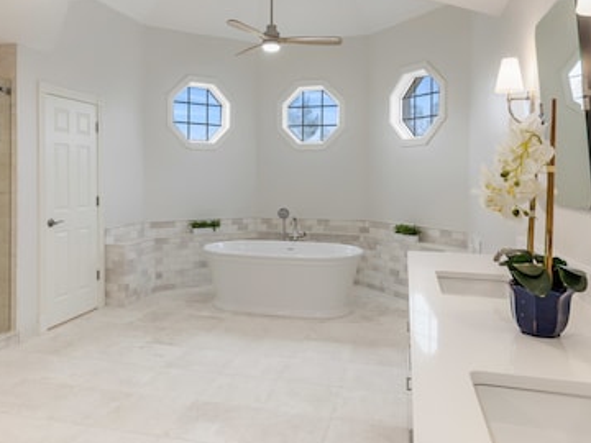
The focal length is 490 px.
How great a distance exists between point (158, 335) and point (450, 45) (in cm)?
390

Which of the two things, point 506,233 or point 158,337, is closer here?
point 506,233

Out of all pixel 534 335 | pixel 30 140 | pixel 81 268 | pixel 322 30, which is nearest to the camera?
pixel 534 335

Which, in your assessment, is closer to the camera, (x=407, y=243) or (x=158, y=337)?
(x=158, y=337)

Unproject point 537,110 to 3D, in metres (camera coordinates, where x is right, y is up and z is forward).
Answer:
(1.20, 0.56, 2.44)

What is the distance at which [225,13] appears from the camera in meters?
5.51

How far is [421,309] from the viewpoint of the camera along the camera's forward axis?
1657 mm

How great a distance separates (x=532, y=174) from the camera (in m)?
1.35

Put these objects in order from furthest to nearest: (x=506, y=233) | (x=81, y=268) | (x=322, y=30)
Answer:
(x=322, y=30), (x=81, y=268), (x=506, y=233)

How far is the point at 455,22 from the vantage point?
187 inches

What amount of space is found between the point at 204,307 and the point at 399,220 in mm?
2313

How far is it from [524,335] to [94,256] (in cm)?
437

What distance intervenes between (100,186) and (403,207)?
322 centimetres

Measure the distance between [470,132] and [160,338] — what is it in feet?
10.9

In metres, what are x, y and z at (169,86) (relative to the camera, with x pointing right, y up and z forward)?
(-1.50, 1.62, 5.66)

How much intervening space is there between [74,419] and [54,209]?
2120 millimetres

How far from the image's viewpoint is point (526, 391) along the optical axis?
1.06 meters

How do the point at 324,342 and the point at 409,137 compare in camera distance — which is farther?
the point at 409,137

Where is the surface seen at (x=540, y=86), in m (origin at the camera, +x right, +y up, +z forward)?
(1.15, 0.64, 2.30)

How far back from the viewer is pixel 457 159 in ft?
15.8

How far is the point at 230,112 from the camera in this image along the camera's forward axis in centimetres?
608

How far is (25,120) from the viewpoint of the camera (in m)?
3.89

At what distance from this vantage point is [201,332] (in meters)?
4.34
